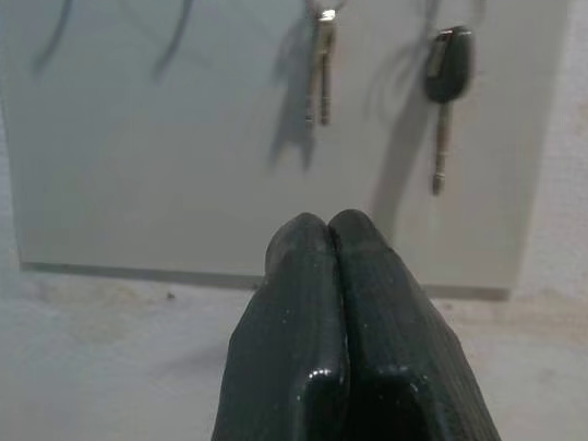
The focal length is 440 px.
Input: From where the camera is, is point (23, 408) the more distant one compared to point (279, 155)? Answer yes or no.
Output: Yes
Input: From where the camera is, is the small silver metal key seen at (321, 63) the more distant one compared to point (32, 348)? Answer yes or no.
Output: No
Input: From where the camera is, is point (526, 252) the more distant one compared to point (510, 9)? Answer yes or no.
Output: Yes
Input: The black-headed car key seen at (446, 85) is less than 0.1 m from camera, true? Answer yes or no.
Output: No
